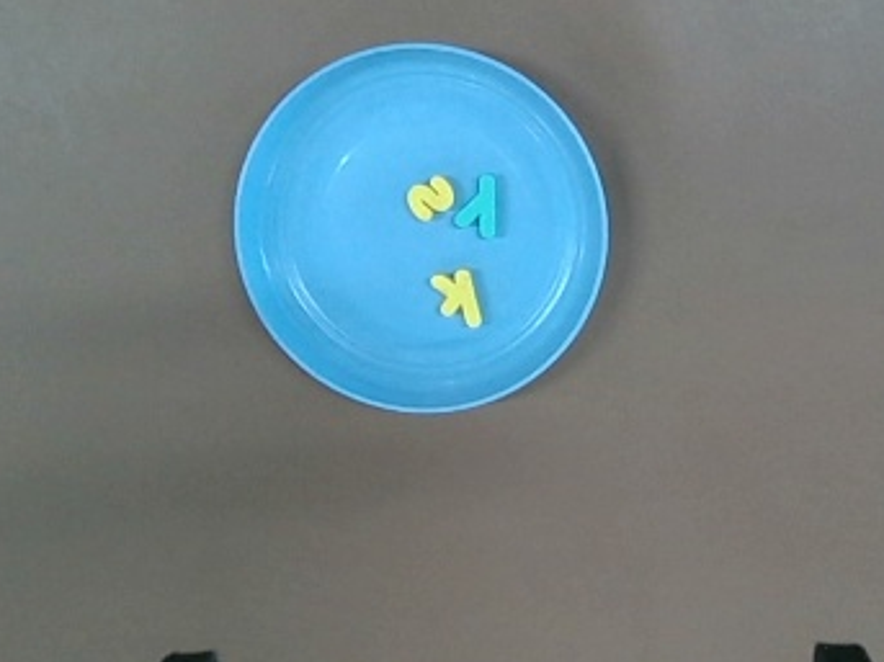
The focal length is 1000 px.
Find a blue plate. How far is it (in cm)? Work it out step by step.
Position in the image: (333, 245)
Endpoints: (235, 227), (606, 227)
Apparent size = 606 - 235 = 371 px
Physical size ≈ 19.7 cm
Depth = focal length · physical size / apparent size = 1000 · 19.7 / 371 = 53.1 cm
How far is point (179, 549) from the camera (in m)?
0.587
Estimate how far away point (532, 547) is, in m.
0.590
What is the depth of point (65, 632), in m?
0.596
